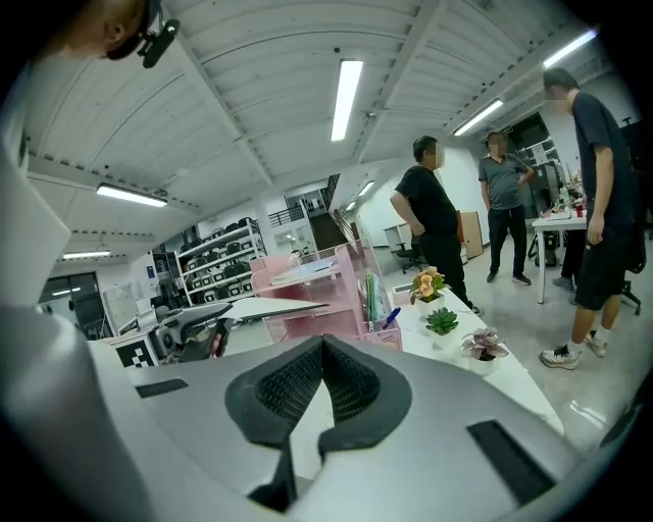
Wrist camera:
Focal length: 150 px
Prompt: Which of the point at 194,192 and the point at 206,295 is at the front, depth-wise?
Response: the point at 194,192

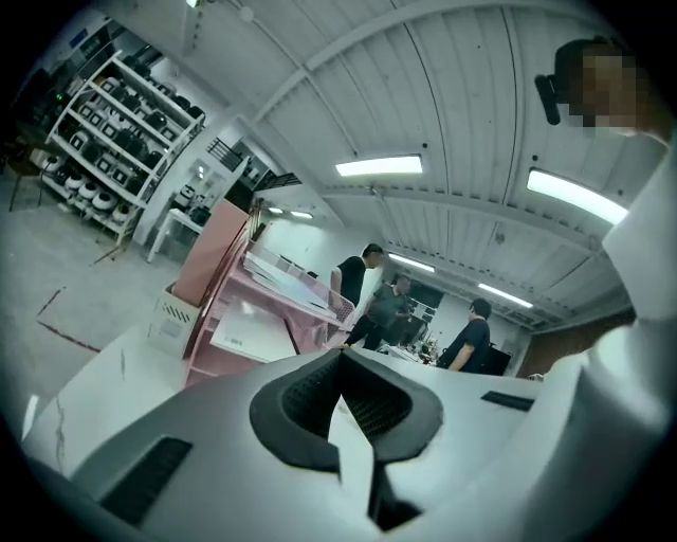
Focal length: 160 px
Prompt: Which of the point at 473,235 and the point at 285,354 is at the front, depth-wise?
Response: the point at 285,354

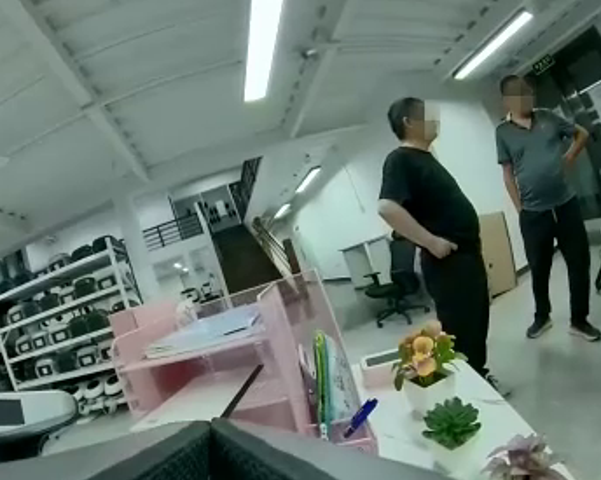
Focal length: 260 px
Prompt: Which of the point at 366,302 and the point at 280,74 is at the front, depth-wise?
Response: the point at 280,74

